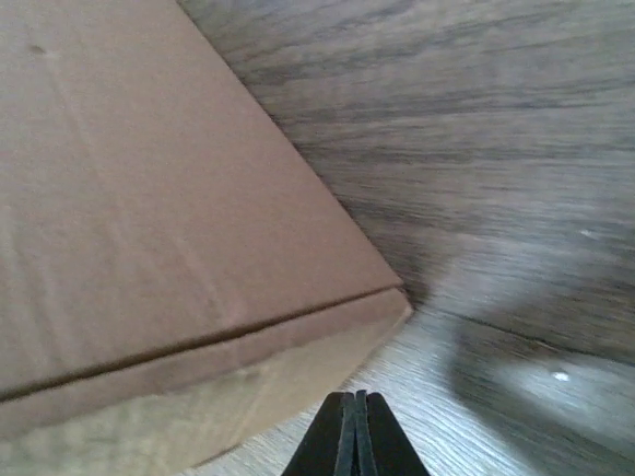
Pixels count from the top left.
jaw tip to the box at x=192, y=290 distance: 0.047 m
